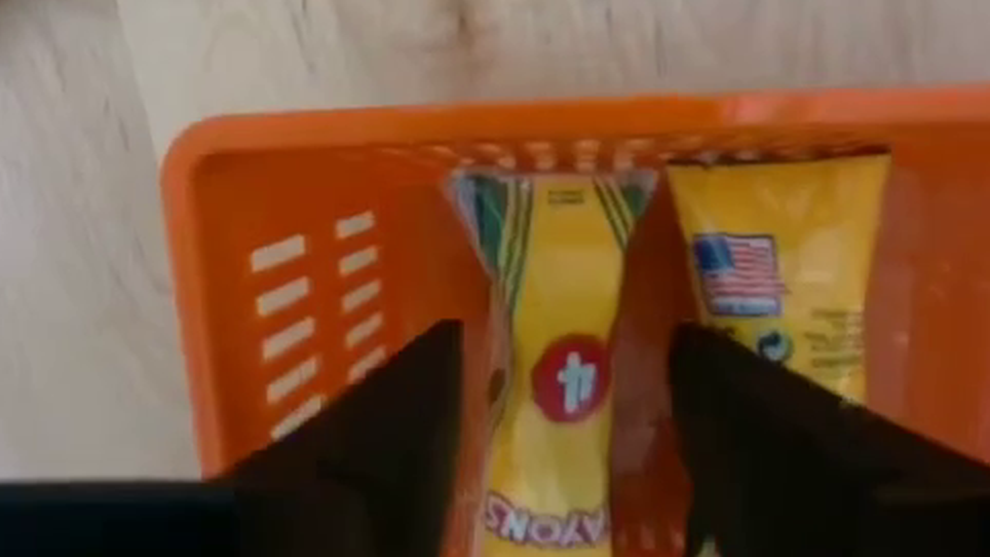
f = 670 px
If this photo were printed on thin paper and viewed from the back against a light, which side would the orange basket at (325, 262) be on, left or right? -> right
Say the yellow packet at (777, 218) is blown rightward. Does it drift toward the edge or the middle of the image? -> the edge
